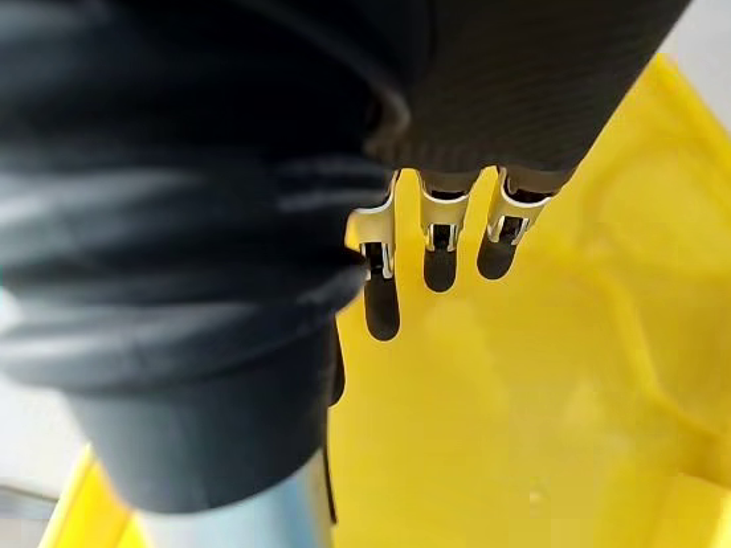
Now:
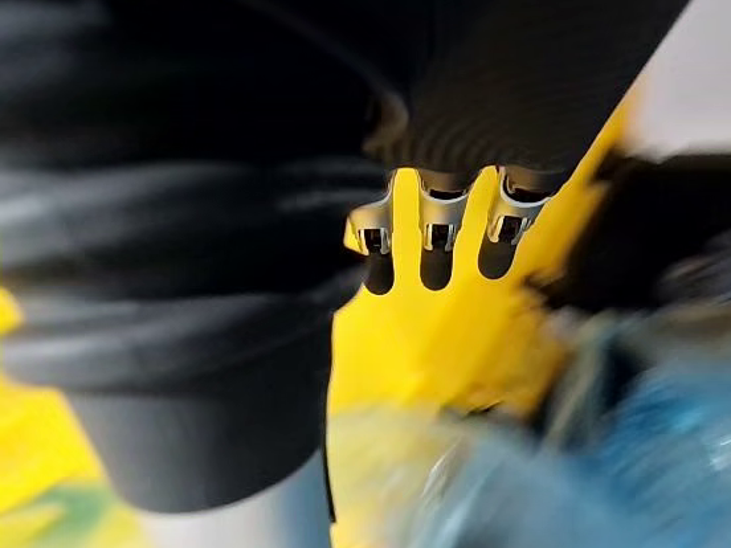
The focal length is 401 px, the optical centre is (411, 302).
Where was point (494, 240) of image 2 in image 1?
on the gripper
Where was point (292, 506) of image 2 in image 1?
on the gripper
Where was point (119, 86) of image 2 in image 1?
on the gripper
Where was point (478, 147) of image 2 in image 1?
on the gripper
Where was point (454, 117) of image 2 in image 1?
on the gripper
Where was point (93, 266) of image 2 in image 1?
on the gripper
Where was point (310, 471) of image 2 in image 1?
on the gripper
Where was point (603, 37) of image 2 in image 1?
on the gripper
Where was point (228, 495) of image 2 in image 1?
on the gripper
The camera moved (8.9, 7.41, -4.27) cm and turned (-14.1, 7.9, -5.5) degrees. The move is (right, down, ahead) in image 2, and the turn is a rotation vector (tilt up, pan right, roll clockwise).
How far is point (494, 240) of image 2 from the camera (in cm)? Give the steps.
In image 1: it moves with the camera, so can't triangulate
Estimated depth: about 15.0 cm
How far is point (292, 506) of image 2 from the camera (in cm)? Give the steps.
In image 1: it moves with the camera, so can't triangulate
Estimated depth: about 6.7 cm
